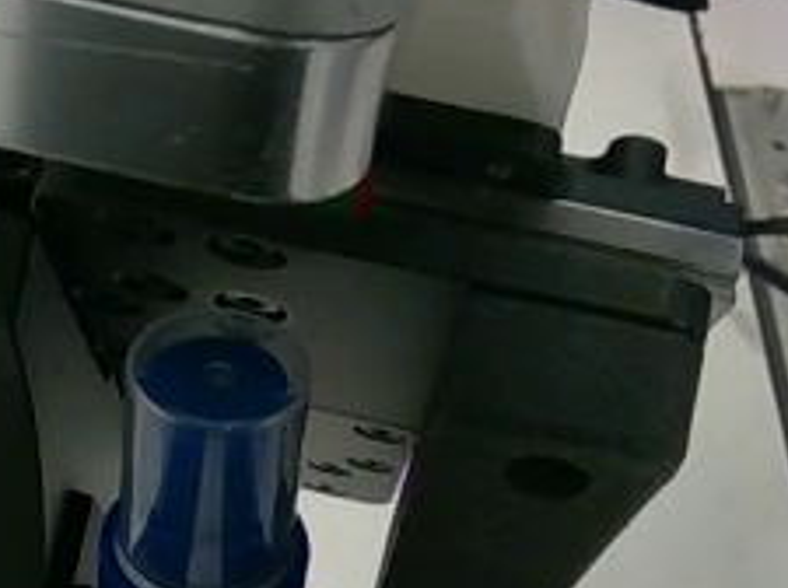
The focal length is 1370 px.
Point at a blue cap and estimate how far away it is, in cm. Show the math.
Pixel: (204, 547)
Endpoints: (115, 510), (300, 525)
Apparent span = √((300 − 115)² + (525 − 510)²) = 186 px
Real span ≈ 1.9 cm
Distance from the camera = focal length × real span / apparent span = 1370 × 1.9 / 186 = 14.0 cm
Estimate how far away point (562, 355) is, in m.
0.120
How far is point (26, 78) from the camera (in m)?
0.081
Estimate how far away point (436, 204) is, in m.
0.120
